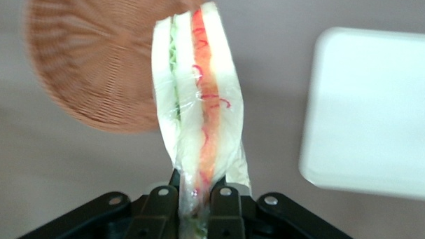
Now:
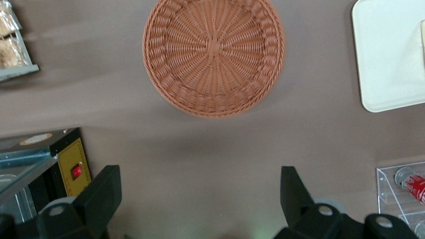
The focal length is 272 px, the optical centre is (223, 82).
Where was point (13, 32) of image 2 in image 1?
out of view
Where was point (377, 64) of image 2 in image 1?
[336, 126]
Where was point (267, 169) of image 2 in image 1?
hidden
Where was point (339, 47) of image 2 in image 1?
[292, 88]
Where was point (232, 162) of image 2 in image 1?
[120, 187]
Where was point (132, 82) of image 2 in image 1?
[21, 51]
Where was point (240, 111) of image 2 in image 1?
[131, 130]
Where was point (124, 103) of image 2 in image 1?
[5, 74]
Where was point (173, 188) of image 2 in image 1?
[42, 195]
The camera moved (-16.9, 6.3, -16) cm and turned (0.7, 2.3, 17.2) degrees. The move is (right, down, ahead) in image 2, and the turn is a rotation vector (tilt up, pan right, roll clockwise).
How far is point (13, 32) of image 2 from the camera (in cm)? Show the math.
Match in image 1: out of view, so can't triangulate
Depth by eye ≈ 58.3 cm
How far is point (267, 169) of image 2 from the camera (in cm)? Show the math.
Match in image 1: hidden, so can't triangulate
Depth by eye ≈ 66.9 cm
